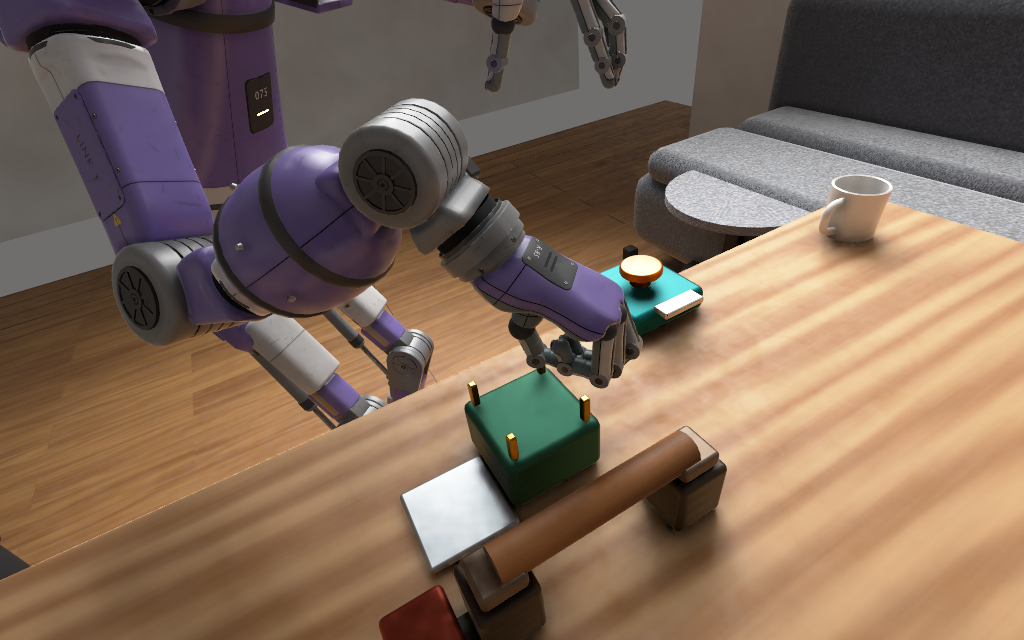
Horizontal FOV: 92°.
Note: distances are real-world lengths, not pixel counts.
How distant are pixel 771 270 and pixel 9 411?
2.486 m

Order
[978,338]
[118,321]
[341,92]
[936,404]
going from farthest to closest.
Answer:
1. [341,92]
2. [118,321]
3. [978,338]
4. [936,404]

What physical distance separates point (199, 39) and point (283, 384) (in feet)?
1.870

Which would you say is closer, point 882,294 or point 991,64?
point 882,294

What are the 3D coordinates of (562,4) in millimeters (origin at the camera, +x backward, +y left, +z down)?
(-4117, -419, -2618)

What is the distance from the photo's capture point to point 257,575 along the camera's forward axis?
43.6 cm

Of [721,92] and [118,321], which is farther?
[721,92]

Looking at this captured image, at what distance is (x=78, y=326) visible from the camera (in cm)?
221.6

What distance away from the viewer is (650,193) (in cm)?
182.1

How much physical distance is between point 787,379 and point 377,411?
1.523ft

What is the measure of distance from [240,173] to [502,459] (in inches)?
22.84

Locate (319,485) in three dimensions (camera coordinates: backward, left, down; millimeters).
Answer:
(-504, 196, 168)

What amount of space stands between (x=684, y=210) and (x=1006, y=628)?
1.186m

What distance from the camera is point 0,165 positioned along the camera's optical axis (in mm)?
2939

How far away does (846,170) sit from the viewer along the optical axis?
4.745ft

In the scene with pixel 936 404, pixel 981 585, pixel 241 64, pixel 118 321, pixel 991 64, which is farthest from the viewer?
pixel 118 321

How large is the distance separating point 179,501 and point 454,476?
286 millimetres

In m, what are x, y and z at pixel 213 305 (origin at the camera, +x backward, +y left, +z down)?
(-0.409, 0.246, -0.012)

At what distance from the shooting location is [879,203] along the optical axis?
2.314 ft

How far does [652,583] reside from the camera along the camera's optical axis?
1.297 feet

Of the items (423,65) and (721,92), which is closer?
(721,92)

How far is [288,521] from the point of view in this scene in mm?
475

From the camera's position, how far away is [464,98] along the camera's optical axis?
4101mm
